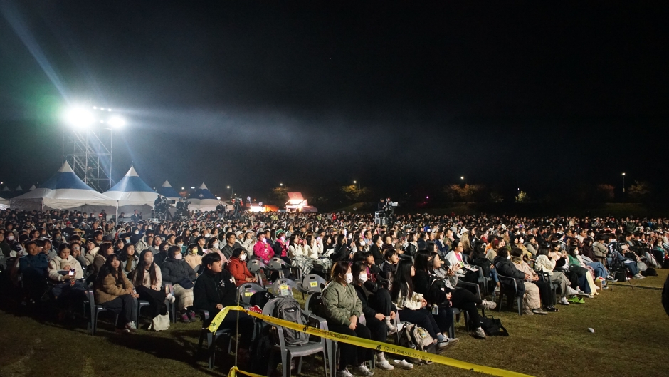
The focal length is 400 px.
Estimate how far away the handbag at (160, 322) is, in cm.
594.9
